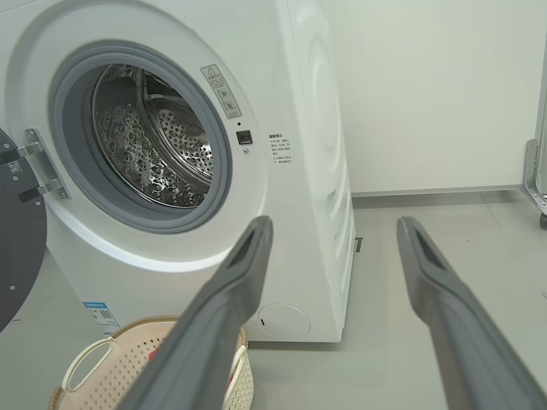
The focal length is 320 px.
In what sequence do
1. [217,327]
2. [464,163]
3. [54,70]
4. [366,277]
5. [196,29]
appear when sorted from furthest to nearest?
1. [464,163]
2. [366,277]
3. [54,70]
4. [196,29]
5. [217,327]

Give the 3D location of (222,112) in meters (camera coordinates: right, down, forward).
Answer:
(-0.077, -0.141, 0.507)

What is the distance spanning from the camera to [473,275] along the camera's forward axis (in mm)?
753

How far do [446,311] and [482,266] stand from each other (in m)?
0.89

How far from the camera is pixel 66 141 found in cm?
62.1

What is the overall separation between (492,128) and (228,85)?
0.87 meters

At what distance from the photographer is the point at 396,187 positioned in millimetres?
1098

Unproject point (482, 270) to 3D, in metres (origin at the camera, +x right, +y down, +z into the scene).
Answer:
(0.548, 0.171, 0.764)

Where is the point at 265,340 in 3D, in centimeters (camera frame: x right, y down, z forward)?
(-2.2, 29.6, 69.4)

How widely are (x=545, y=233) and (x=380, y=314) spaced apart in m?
0.59

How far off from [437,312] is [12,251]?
27.50 inches

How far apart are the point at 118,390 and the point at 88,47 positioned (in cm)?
60.2

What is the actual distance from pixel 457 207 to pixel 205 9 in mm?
1016

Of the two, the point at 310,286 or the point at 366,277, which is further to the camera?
the point at 366,277

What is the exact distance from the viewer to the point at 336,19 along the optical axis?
93.8cm

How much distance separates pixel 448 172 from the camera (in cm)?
102.1

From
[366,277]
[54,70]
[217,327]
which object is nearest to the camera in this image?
[217,327]

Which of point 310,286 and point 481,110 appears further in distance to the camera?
point 481,110

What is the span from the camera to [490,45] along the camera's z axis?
2.748ft

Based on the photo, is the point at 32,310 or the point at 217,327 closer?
the point at 217,327

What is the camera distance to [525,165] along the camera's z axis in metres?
0.94

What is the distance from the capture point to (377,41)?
93.0 centimetres

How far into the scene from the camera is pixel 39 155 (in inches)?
25.16
